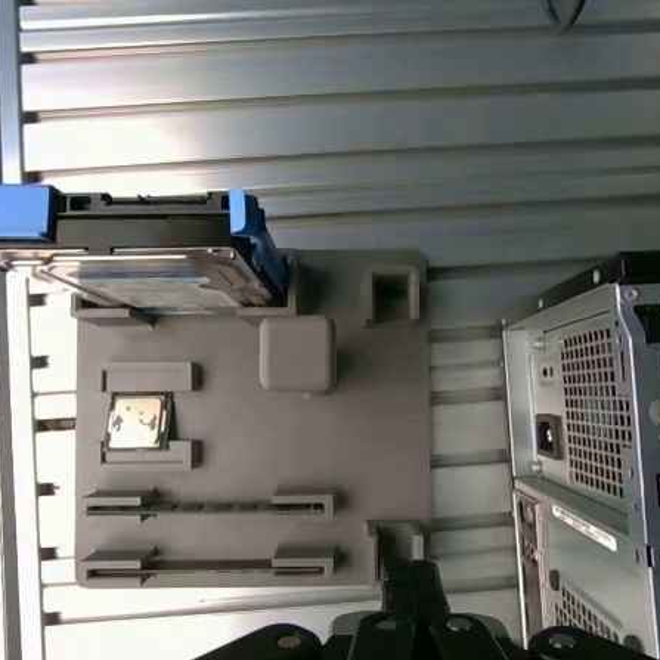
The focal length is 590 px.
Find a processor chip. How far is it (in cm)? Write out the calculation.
Pixel: (138, 427)
Opposite edges: (108, 422), (169, 422)
Size in pixels = 169 - 108 = 61 px
True size ≈ 3.6 cm
Distance from the camera = focal length × true size / size in pixels = 590 × 3.6 / 61 = 34.8 cm
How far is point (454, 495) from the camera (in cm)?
36.6
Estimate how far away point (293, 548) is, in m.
0.35
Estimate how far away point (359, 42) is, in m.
0.38
